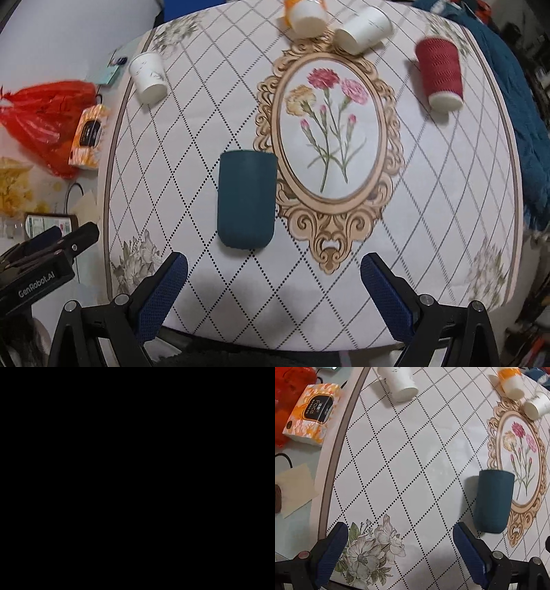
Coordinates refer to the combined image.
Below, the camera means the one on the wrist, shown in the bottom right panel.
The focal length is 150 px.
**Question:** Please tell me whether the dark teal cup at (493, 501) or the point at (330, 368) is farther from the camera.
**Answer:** point at (330, 368)

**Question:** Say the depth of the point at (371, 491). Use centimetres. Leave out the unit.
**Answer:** 27.4

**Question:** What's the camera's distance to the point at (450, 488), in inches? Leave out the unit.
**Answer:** 11.1

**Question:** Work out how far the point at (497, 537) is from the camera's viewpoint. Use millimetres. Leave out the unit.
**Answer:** 272

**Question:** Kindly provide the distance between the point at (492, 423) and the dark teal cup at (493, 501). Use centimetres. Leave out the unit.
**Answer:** 18.9

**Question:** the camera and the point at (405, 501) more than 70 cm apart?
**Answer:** No.

